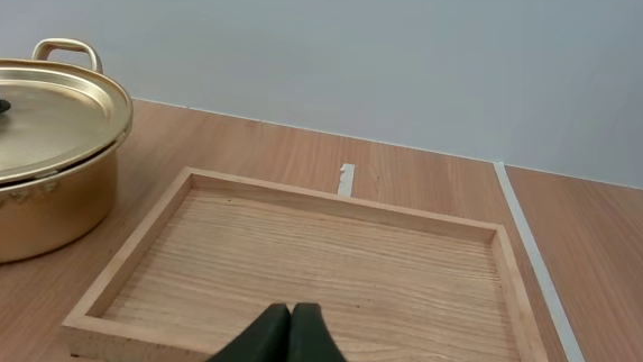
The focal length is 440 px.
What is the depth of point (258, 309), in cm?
26.3
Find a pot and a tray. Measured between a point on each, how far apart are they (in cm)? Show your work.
Pot: pixel (54, 118), depth ≈ 28.0 cm
Tray: pixel (419, 290), depth ≈ 29.7 cm
Difference across the image ≈ 26.5 cm
Depth difference = 29.7 - 28.0 = 1.7 cm
Straight-line distance = sqrt(difference across the image^2 + depth difference^2) = sqrt(26.5^2 + 1.7^2) = 26.6 cm
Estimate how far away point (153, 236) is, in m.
0.292
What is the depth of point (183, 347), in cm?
21.9
